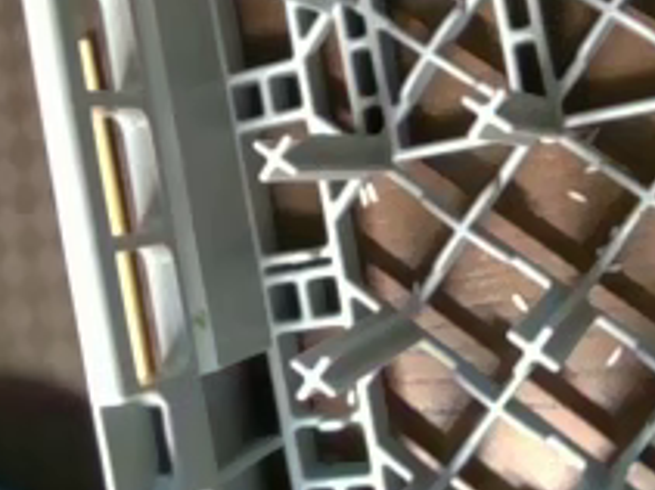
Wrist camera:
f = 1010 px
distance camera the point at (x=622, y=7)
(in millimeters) 283 millimeters.
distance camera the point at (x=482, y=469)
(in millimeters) 323 millimeters.
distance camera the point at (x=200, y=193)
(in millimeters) 305 millimeters.
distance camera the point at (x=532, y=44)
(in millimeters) 297 millimeters.
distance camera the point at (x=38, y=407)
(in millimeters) 382 millimeters.
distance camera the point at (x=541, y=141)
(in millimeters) 301 millimeters.
